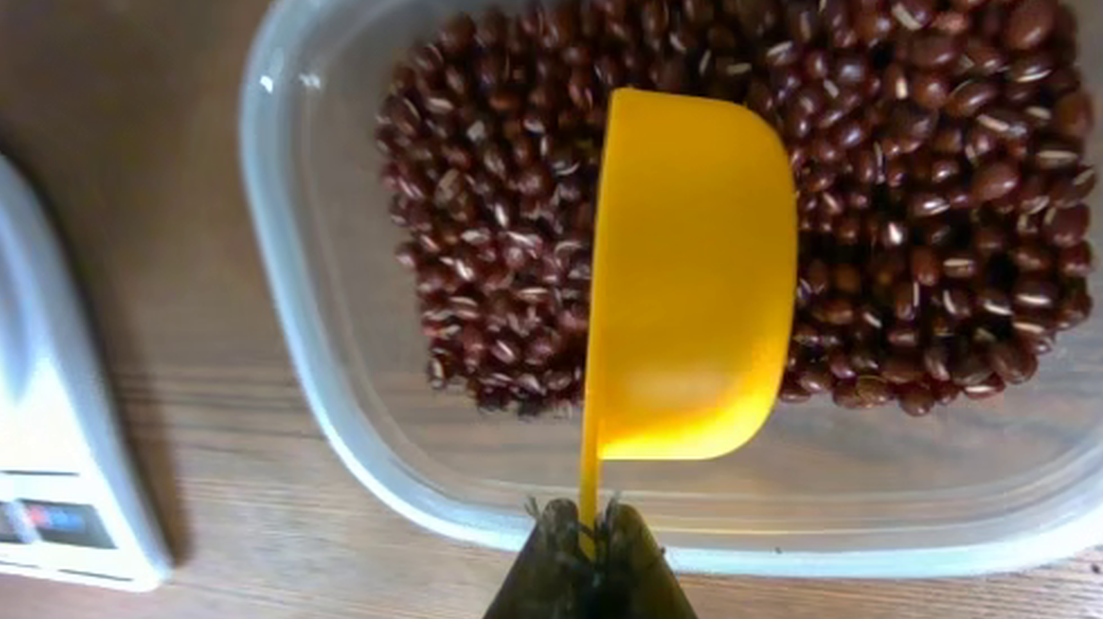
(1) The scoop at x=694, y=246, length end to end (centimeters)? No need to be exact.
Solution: 5
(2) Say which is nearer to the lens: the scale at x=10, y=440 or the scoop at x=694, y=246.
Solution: scoop
